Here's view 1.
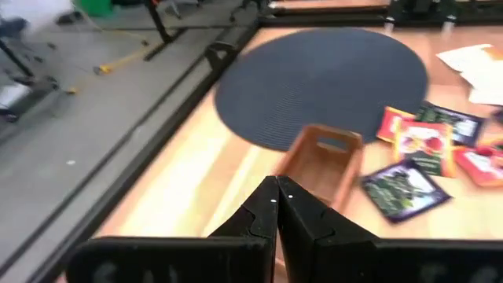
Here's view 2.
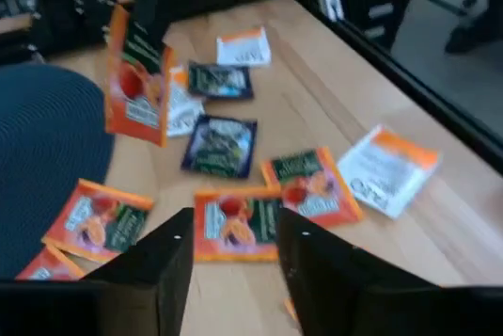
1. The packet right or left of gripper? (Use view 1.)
Right
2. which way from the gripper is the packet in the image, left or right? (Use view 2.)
Left
